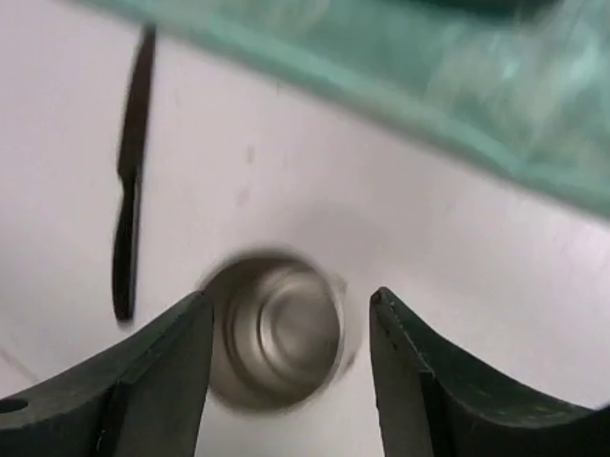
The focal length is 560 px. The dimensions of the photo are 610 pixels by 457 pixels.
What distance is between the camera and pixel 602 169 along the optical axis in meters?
0.288

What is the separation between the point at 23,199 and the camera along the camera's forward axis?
403mm

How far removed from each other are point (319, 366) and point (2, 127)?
304 millimetres

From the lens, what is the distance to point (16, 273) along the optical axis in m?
0.395

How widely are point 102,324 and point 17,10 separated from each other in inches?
10.22

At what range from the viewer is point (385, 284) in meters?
0.322

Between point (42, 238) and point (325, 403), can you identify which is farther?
point (42, 238)

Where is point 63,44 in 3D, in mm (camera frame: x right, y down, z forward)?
(-181, -138, 413)

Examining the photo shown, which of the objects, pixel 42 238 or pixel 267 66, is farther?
pixel 42 238

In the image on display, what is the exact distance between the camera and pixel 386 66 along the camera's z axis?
1.093 ft

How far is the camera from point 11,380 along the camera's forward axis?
1.245 ft

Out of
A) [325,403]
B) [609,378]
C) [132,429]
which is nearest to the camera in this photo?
[132,429]

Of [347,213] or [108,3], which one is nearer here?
[347,213]

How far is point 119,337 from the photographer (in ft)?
1.194

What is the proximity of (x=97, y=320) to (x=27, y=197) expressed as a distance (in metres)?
0.110

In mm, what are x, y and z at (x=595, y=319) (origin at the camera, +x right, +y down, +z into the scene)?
(153, 48, 289)

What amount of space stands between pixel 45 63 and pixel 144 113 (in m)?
0.101

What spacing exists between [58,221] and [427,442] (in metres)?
0.373

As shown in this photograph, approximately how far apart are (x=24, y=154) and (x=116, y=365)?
372 millimetres

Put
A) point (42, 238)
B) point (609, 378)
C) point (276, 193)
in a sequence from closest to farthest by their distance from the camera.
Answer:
1. point (609, 378)
2. point (276, 193)
3. point (42, 238)

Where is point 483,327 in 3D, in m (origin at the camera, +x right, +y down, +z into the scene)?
(0.098, 0.055, 0.304)

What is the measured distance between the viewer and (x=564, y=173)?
11.59 inches

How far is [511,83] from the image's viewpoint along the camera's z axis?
0.313 m
